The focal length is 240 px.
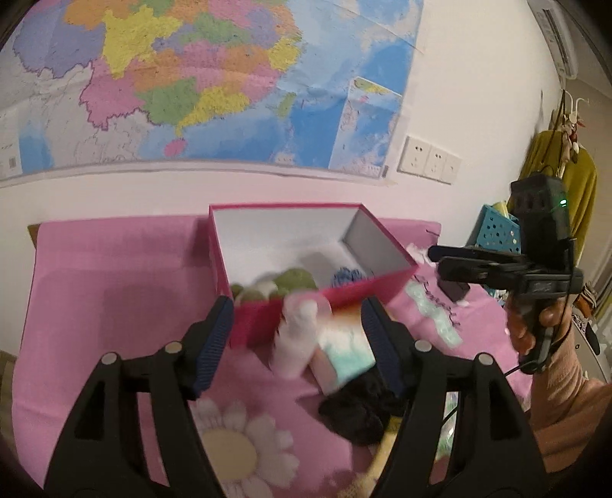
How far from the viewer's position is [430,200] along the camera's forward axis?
1.832 ft

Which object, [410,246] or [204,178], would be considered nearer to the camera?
[204,178]

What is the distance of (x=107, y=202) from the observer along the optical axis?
0.334m

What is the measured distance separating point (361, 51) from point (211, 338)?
1.487 feet

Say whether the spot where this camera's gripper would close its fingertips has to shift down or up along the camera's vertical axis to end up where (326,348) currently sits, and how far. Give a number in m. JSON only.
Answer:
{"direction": "down", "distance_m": 0.076}

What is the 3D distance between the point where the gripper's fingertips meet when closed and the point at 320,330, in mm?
96

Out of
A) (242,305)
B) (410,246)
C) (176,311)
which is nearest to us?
(242,305)

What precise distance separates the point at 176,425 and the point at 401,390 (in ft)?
0.224

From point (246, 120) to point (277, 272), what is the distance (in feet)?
0.821

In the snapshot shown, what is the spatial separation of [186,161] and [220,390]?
35.1 cm

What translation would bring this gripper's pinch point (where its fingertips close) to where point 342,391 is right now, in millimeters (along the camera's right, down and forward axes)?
(48, 122, 79)

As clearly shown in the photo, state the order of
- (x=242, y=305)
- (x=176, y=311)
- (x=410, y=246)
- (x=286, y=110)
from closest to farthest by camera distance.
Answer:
1. (x=242, y=305)
2. (x=176, y=311)
3. (x=286, y=110)
4. (x=410, y=246)

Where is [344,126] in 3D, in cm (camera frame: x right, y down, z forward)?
(8.3, -20.5, 37.4)

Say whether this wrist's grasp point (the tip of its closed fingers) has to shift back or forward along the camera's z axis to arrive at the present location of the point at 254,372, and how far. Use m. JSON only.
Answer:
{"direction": "forward", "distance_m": 0.111}

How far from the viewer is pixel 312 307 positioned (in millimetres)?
203

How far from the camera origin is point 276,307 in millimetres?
230

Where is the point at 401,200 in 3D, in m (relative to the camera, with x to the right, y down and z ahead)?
(0.252, -0.102, 0.526)

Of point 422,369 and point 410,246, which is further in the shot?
point 410,246

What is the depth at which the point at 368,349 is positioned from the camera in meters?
0.236

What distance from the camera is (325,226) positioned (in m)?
0.429

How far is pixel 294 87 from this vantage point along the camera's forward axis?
0.319m

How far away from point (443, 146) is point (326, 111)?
12.98 inches

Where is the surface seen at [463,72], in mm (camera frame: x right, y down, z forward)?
(416, -424, 356)

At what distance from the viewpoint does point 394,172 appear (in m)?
0.469

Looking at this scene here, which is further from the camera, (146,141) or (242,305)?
(146,141)

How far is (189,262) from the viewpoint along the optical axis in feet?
1.198

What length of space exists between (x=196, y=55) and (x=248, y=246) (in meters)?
0.346
